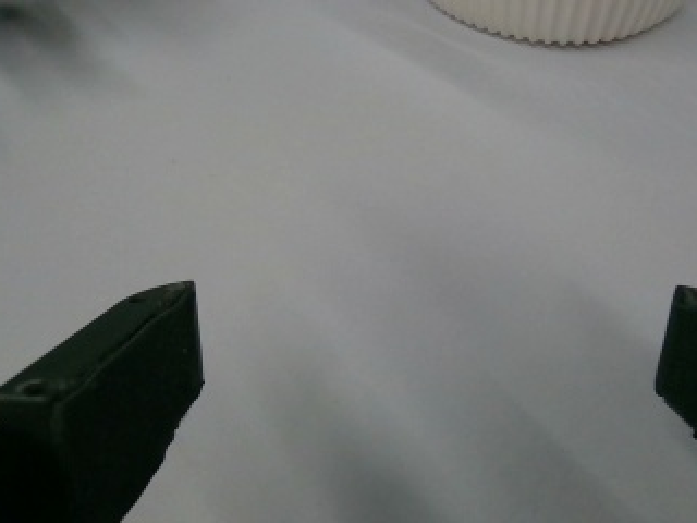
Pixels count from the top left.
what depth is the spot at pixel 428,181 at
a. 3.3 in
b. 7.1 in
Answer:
b
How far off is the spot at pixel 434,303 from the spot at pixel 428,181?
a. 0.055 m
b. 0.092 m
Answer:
a
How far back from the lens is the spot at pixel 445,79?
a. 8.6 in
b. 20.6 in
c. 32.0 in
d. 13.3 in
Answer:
a
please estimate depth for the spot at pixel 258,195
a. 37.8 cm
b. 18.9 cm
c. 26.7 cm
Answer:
b
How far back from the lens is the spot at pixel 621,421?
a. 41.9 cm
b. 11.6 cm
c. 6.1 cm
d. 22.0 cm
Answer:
b
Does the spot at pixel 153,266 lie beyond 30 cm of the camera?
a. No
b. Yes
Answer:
a
